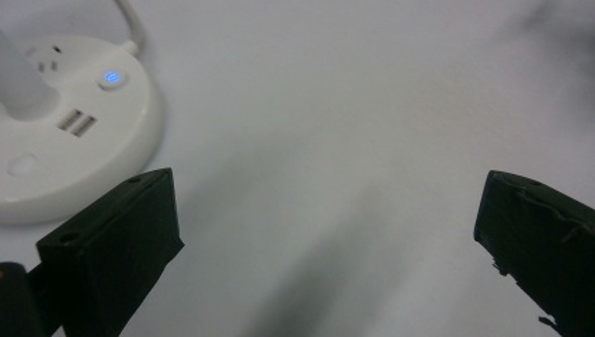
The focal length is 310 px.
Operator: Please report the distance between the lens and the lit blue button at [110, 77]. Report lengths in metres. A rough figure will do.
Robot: 0.18 m
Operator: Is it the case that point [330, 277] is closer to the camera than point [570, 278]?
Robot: No
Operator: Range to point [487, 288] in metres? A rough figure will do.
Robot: 0.17 m
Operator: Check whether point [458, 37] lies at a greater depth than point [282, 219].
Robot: Yes
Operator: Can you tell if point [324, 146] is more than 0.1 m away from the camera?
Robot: Yes
